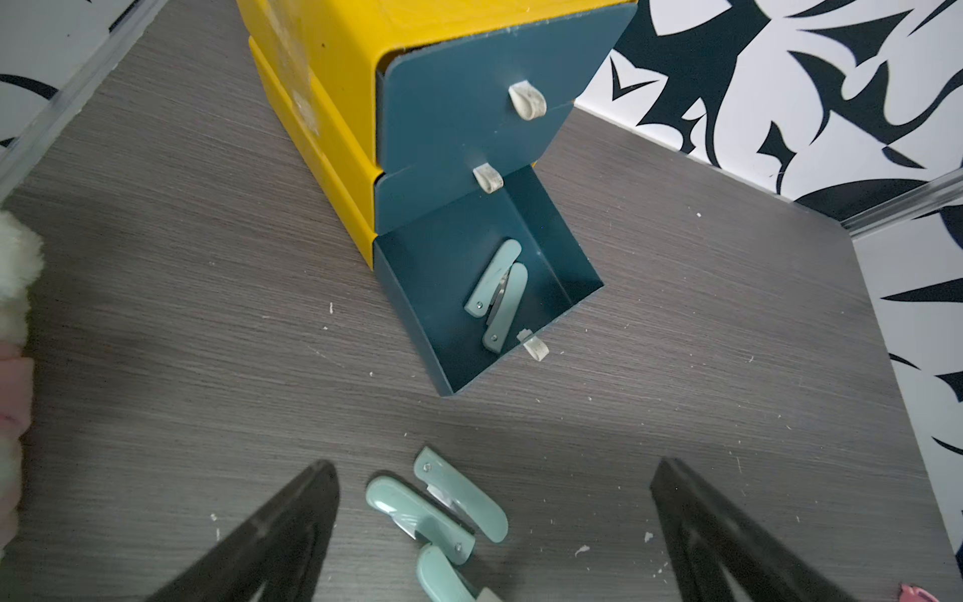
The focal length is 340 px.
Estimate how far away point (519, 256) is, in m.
0.390
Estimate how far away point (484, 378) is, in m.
0.334
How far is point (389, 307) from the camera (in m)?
0.327
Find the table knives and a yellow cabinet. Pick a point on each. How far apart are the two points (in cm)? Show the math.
Table knives: pixel (458, 495), depth ≈ 28.3 cm
Yellow cabinet: pixel (324, 79), depth ≈ 18.3 cm
Offset across the image ≈ 27.8 cm
Depth offset = 28.3 − 18.3 = 10.0 cm
Total distance = √(offset across the image² + depth offset²) = √(27.8² + 10.0²) = 29.5 cm
